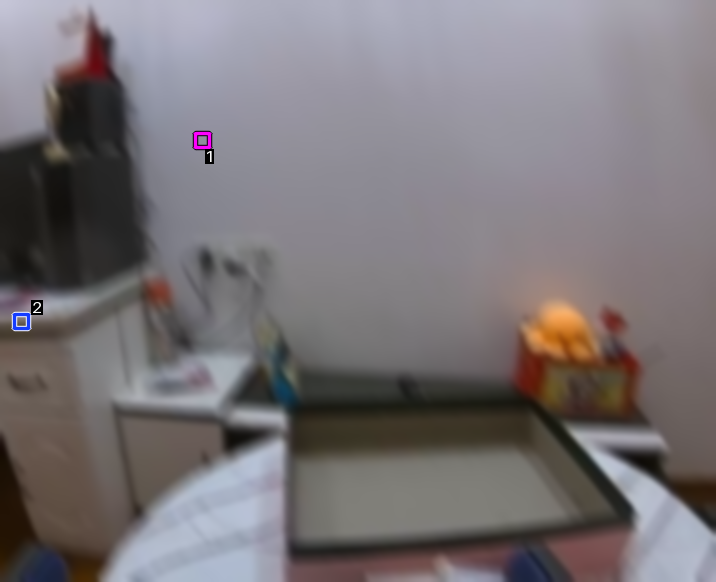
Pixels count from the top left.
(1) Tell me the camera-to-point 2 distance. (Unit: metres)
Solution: 1.05
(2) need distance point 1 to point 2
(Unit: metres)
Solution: 0.74
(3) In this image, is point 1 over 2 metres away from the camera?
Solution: nope
